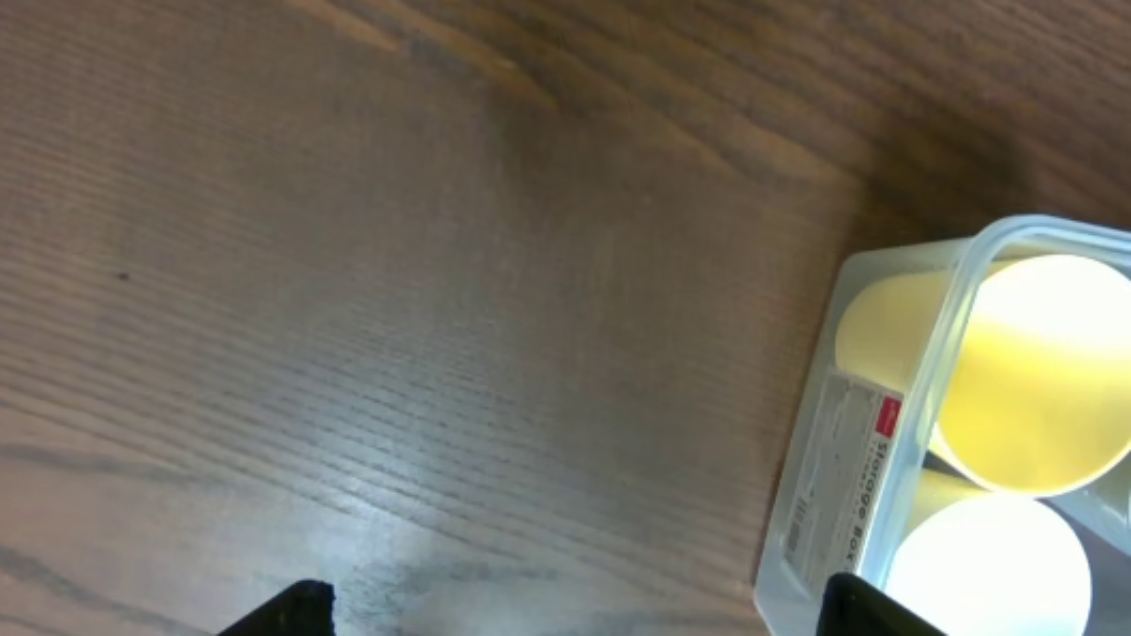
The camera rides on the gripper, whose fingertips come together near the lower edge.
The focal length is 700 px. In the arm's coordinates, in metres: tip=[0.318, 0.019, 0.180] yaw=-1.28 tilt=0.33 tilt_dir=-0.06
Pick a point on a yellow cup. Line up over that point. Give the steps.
Yellow cup: at (1054, 390)
Going straight down, the gripper lands at: (504, 380)
Gap right in the picture ~ 0.183 m
Gap up in the picture ~ 0.007 m
Picture right, in the arm's axes = (cos(yaw), sin(yaw)) = (cos(-1.28), sin(-1.28)) = (0.287, -0.958)
Picture up, in the arm's axes = (-sin(yaw), cos(yaw)) = (0.958, 0.287)
Move = gap right * picture right + gap up * picture up = 0.183 * (0.287, -0.958) + 0.007 * (0.958, 0.287) = (0.059, -0.173) m
Goal = tip + move = (0.318, 0.019) + (0.059, -0.173) = (0.377, -0.154) m
Length of the move = sqrt(0.059**2 + (-0.173)**2) = 0.183 m
Lined up before moving (within 0.02 m)? 0.183 >= 0.02, so no
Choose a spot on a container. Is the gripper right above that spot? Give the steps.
Container: at (864, 422)
Going straight down, the gripper lands at: (504, 380)
Gap right in the picture ~ 0.118 m
Gap up in the picture ~ -0.004 m
Picture right, in the arm's axes = (cos(yaw), sin(yaw)) = (cos(-1.28), sin(-1.28)) = (0.287, -0.958)
Picture up, in the arm's axes = (-sin(yaw), cos(yaw)) = (0.958, 0.287)
Move = gap right * picture right + gap up * picture up = 0.118 * (0.287, -0.958) + (-0.004) * (0.958, 0.287) = (0.030, -0.114) m
Goal = tip + move = (0.318, 0.019) + (0.030, -0.114) = (0.348, -0.095) m
Length of the move = sqrt(0.030**2 + (-0.114)**2) = 0.118 m
Lined up (within 0.02 m)? 0.118 >= 0.02, so no
